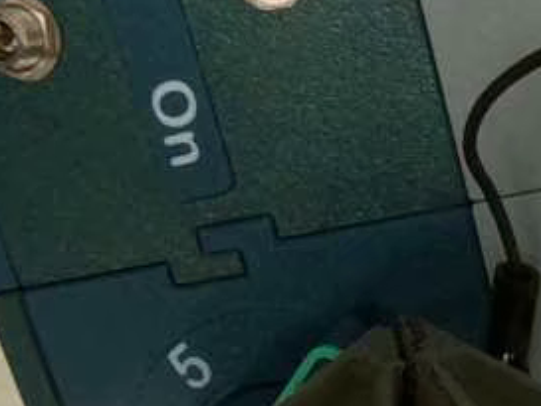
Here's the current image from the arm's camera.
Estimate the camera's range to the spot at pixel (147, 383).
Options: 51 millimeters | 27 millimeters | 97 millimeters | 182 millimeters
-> 182 millimeters
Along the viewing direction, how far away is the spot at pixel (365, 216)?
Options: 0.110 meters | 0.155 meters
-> 0.155 meters
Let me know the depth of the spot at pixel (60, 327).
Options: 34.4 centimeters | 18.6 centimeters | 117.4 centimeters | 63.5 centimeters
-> 18.6 centimeters
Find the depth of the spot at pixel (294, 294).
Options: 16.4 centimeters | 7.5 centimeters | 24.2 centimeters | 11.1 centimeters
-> 16.4 centimeters
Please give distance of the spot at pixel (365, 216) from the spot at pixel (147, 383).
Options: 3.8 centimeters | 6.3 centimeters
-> 6.3 centimeters
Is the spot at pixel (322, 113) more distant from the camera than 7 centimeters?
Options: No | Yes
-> Yes
